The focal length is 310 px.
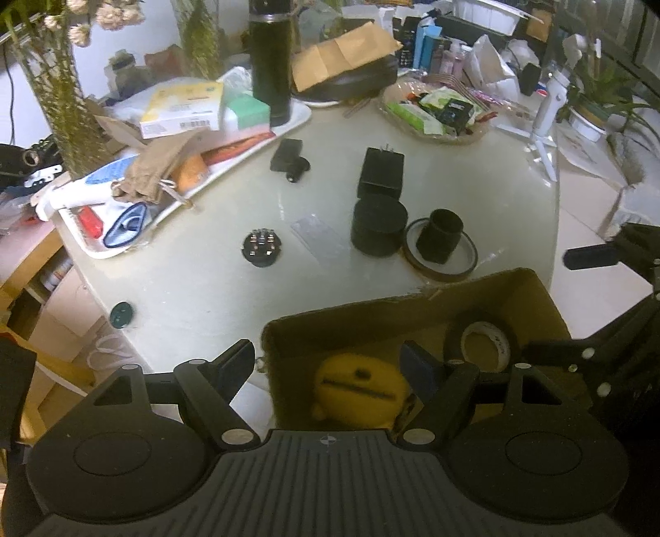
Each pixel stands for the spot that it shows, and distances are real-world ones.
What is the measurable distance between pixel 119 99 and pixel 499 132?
946 millimetres

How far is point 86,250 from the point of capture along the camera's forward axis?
0.948 feet

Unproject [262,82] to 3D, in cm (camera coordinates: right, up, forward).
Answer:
(-10.2, 30.4, 40.8)

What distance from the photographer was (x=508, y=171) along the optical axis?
45.2 centimetres

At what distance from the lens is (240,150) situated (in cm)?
41.4

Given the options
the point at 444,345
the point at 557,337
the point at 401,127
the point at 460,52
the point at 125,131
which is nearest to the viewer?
the point at 557,337

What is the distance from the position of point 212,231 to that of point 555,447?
36.0 cm

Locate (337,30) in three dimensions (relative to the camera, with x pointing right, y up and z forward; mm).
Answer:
(25, 599, 575)

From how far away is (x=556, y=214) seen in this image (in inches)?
15.91

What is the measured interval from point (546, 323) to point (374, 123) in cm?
43.8

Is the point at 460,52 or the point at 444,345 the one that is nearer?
the point at 444,345

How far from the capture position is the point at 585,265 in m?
0.18

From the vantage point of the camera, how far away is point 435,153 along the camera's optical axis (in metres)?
0.46

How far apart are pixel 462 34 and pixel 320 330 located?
86.8cm

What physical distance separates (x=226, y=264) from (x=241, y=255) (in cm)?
1.9

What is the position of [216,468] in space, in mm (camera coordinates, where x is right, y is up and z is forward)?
(-21, -37, 48)

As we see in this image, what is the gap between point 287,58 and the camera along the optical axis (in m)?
0.39

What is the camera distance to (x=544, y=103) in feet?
1.41

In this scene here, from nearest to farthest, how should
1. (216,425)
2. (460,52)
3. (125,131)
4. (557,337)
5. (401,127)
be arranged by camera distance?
(216,425) → (557,337) → (125,131) → (401,127) → (460,52)

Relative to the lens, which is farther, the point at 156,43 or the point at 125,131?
the point at 156,43

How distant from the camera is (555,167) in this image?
494mm

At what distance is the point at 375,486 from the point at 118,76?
3.087ft

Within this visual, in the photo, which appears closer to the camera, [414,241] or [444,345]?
[444,345]
